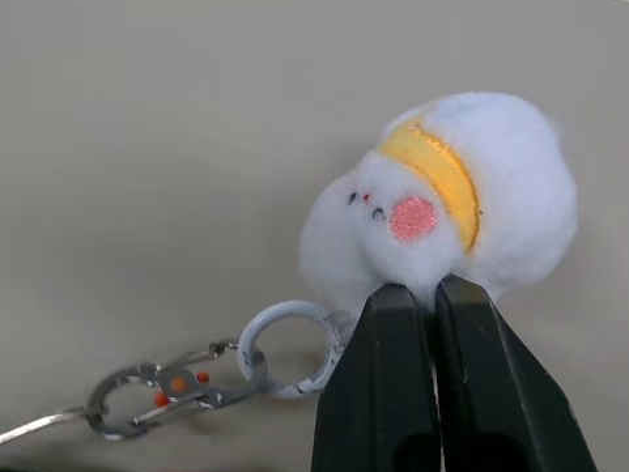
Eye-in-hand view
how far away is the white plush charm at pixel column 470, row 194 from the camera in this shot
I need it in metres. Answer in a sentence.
Seen from the camera, the white plush charm at pixel column 470, row 194 lies at a depth of 0.098 m.

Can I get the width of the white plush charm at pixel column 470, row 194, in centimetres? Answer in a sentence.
The estimated width of the white plush charm at pixel column 470, row 194 is 5.6 cm.

